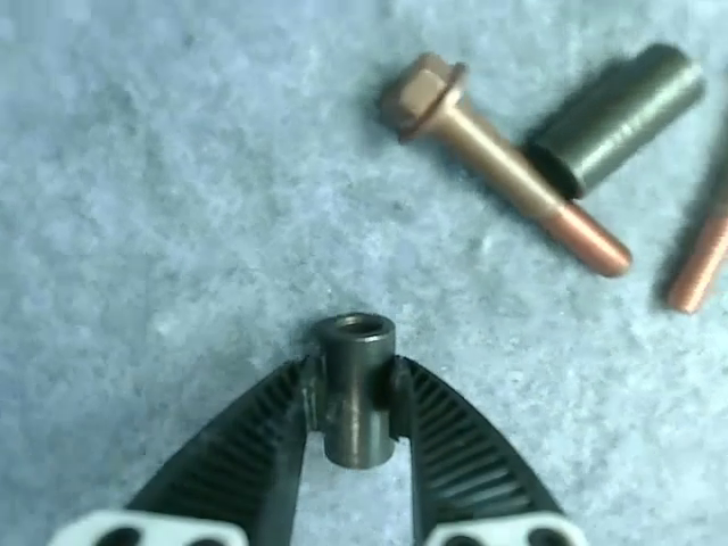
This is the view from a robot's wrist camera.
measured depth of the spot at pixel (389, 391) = 0.12 m
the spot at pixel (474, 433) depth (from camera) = 0.10 m
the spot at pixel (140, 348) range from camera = 0.12 m
